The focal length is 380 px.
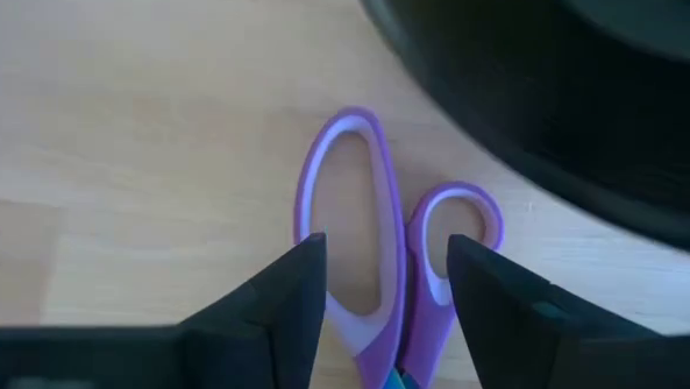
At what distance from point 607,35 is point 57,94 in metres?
0.212

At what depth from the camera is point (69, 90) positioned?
153mm

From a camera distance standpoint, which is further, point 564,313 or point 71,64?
point 71,64

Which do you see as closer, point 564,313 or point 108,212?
point 564,313

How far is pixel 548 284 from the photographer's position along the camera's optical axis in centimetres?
7.3

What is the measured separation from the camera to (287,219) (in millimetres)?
144

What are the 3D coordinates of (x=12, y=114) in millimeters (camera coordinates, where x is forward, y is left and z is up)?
(152, 132, 32)

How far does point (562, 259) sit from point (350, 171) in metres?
0.087

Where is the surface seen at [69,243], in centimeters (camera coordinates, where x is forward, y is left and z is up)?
(14.4, 10.4, -1.9)

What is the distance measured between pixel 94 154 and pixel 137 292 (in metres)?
0.057

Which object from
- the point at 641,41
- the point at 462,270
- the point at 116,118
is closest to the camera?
the point at 462,270

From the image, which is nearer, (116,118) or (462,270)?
(462,270)

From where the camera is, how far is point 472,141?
0.481ft

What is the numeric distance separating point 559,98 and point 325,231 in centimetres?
9.9

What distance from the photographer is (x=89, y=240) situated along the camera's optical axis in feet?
0.474

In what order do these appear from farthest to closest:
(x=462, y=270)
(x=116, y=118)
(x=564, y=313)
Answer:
(x=116, y=118)
(x=462, y=270)
(x=564, y=313)

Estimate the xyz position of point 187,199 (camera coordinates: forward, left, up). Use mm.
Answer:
(146, 60, -2)

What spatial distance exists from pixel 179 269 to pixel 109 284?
26mm

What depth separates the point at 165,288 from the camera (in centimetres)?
14.1

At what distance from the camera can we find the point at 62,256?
0.144 m

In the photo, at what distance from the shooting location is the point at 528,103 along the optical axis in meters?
0.137

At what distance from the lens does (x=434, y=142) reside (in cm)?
14.7

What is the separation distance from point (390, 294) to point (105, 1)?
0.544 feet
